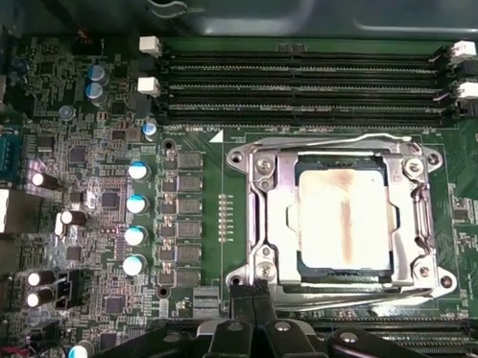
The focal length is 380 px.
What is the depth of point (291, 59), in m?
0.19
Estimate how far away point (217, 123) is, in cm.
18.1
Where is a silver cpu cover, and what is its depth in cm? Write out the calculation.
Position in the image: (339, 214)
Endpoints: (248, 225), (431, 219)
Apparent size = √((431 - 248)² + (225 - 219)²) = 183 px
True size ≈ 8.2 cm
Distance = focal length · true size / apparent size = 380 · 8.2 / 183 = 17.0 cm
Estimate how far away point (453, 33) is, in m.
0.19
